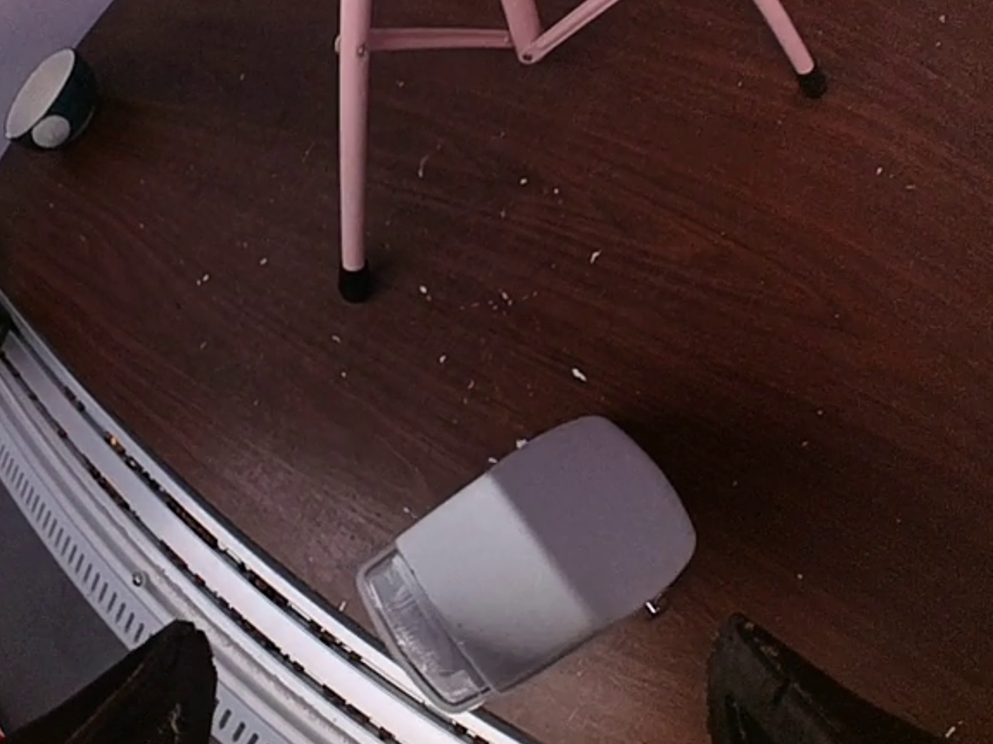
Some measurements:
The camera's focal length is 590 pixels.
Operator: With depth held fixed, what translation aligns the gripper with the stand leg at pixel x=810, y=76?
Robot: 22.2 centimetres to the right and 12.6 centimetres up.
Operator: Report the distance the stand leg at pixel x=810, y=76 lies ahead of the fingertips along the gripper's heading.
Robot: About 27.1 centimetres.
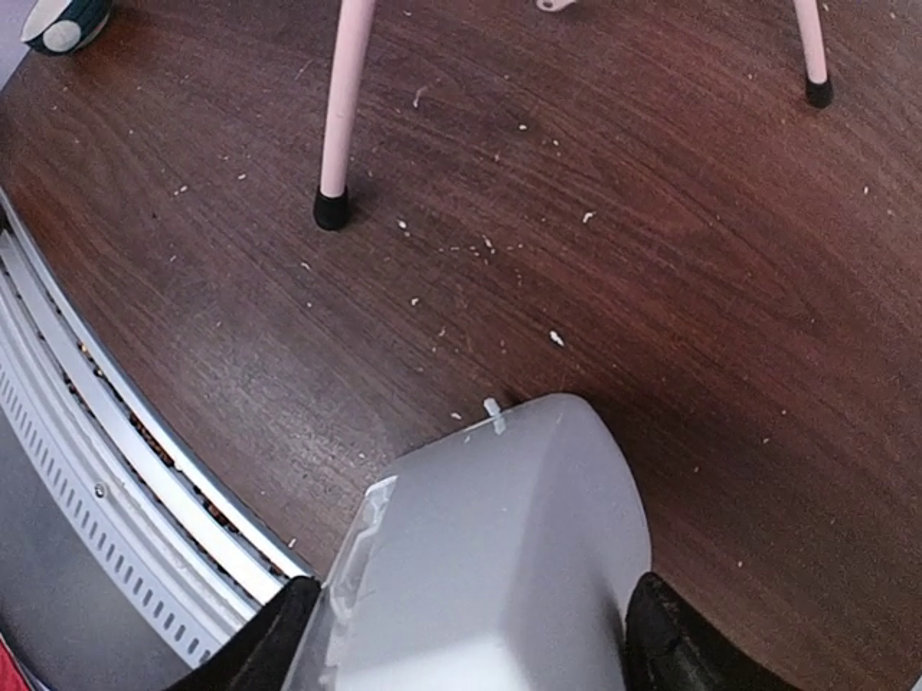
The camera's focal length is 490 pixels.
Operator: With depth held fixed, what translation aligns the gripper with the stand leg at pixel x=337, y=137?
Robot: 6.4 centimetres to the left and 9.1 centimetres up.
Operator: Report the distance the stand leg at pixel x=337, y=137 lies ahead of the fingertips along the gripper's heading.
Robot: About 17.2 centimetres.
